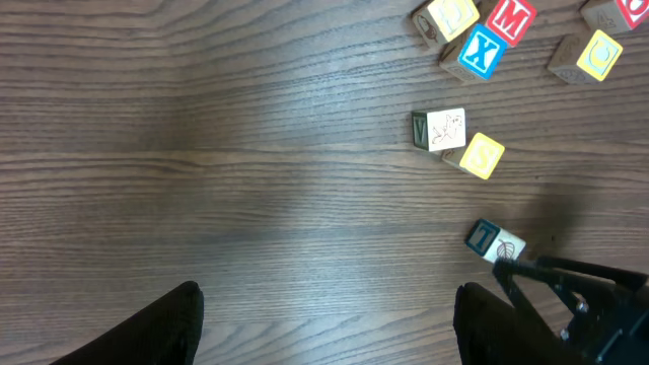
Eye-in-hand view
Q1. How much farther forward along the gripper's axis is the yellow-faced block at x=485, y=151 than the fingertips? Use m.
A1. about 0.174 m

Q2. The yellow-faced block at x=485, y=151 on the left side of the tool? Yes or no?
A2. no

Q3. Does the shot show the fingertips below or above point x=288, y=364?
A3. above

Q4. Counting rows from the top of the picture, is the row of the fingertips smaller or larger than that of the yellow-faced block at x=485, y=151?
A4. larger

